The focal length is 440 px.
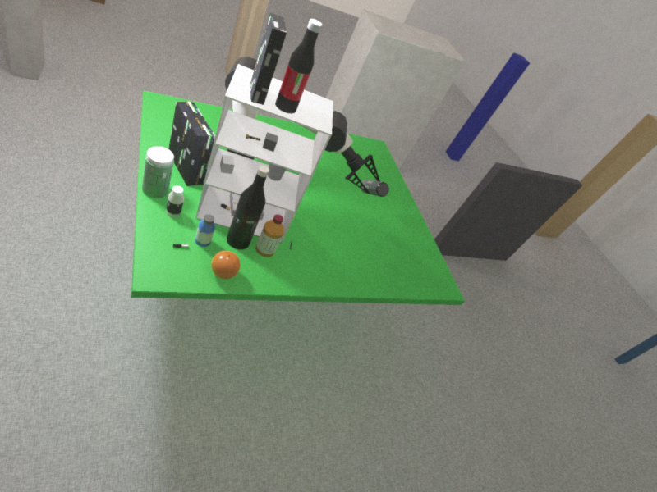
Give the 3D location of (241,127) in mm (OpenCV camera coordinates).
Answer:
(-259, -352, 1303)

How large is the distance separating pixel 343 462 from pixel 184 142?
4.405 feet

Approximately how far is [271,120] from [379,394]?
1329 mm

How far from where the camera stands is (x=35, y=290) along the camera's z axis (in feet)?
5.672

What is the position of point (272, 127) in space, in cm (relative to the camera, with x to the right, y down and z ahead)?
(-17.5, -36.9, 136.8)

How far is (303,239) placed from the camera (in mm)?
1529

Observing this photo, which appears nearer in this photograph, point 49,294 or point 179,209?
point 179,209

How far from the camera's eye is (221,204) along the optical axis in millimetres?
1472

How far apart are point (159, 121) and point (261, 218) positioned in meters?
0.579

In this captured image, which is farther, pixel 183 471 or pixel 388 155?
pixel 388 155

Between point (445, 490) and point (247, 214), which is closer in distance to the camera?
point (247, 214)

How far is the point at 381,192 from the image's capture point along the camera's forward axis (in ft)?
5.186

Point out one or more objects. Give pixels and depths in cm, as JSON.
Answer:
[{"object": "bottle", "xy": [270, 236], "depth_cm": 134.3}, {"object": "jar", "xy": [158, 172], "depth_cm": 132.0}, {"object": "box", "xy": [190, 143], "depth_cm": 139.5}]

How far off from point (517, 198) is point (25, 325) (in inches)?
99.36

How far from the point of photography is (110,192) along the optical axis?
2.200 meters

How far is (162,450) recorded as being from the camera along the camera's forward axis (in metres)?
1.525

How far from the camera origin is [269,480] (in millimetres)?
1590

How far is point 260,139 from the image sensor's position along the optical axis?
4.264 feet
